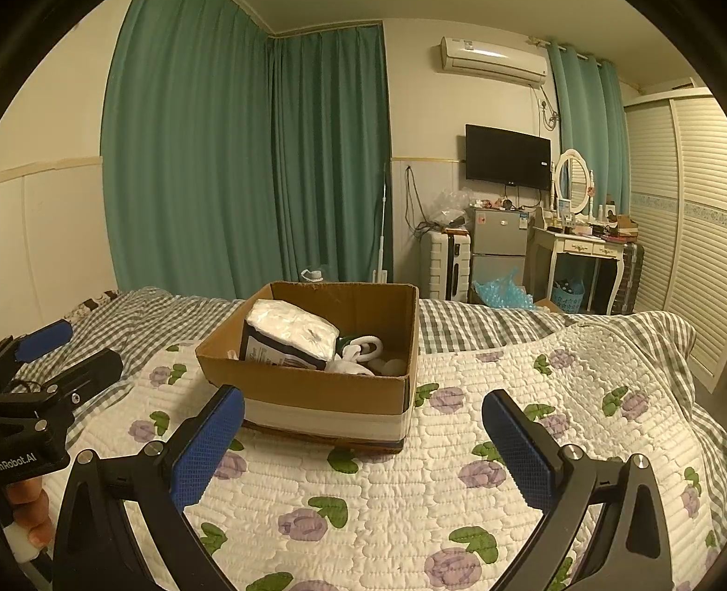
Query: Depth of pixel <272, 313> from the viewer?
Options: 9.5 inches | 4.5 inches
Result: 9.5 inches
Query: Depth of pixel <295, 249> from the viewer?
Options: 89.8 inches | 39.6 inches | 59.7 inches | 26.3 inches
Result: 89.8 inches
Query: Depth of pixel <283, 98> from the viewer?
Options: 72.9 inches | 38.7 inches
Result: 72.9 inches
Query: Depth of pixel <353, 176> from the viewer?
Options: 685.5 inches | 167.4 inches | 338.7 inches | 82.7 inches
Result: 82.7 inches
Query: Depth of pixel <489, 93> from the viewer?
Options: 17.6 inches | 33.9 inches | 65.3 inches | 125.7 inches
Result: 65.3 inches
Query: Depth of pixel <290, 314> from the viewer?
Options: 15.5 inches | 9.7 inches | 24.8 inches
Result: 9.7 inches
